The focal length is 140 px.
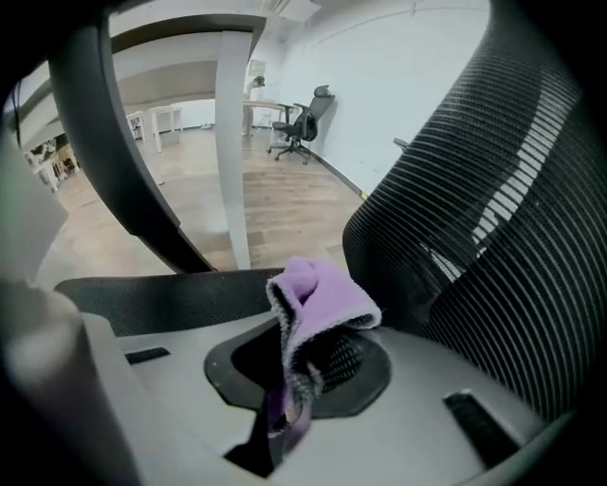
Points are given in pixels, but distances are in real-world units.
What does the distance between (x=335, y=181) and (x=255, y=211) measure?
1067 mm

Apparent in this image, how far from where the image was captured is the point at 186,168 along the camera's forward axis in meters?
1.22

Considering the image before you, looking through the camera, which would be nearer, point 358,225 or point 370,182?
point 358,225

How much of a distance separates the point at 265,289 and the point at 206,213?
0.97 m

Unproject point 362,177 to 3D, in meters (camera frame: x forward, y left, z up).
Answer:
(1.393, -0.631, 0.665)

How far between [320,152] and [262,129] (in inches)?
88.25

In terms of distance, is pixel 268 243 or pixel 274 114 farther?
pixel 274 114

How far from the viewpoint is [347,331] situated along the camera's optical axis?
72 millimetres

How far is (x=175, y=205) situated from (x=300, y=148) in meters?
1.93

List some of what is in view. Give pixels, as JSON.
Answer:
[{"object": "mesh backrest", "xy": [492, 237]}]

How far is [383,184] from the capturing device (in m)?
0.09

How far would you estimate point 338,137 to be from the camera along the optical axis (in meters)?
1.55

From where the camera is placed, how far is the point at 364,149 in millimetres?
1270

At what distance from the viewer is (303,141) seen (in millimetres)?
2217

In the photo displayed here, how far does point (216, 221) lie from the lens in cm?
81.7

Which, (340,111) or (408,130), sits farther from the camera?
(340,111)

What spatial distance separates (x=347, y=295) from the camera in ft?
0.26

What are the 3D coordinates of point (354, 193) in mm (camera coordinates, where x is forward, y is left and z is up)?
(1492, -560, 523)
